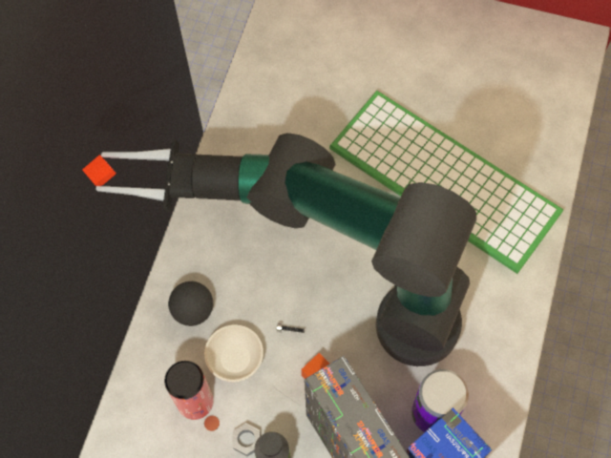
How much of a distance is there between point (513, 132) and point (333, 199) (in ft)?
1.482

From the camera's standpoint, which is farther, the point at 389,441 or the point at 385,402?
the point at 385,402

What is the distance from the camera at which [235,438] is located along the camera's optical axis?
4.566 ft

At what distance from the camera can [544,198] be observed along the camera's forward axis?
1.538 meters

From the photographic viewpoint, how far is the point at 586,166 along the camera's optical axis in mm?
2631

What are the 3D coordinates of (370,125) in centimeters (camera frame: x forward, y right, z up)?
(159.0, 10.5, 16.7)

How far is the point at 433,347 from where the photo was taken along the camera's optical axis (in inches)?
53.50

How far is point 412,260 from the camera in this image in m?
1.126

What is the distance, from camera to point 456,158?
5.133ft

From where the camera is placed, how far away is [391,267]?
116.6cm

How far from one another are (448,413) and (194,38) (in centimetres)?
183.0

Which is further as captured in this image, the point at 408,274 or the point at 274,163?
the point at 274,163

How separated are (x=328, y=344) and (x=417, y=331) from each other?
182 mm

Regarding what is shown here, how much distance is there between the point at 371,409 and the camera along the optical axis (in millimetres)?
1216

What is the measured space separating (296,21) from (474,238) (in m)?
0.493

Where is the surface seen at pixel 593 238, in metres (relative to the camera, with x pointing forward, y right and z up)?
(2.550, 0.744, -0.023)

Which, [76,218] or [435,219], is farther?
[76,218]
